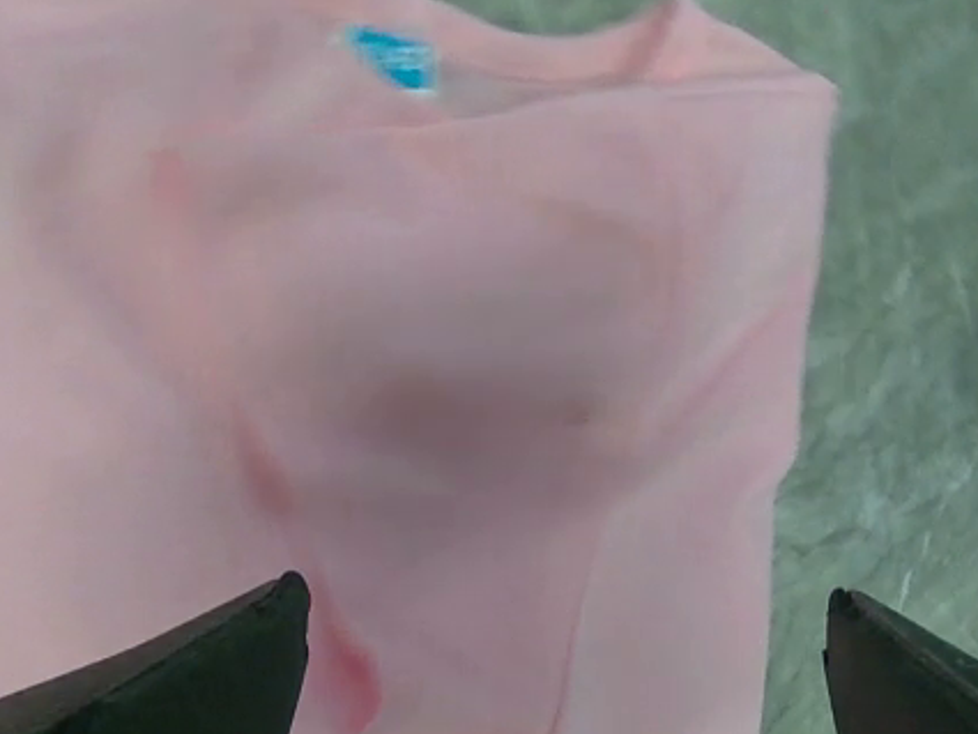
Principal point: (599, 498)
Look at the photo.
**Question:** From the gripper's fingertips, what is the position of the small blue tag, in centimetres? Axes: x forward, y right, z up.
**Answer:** (8.0, -4.4, 13.0)

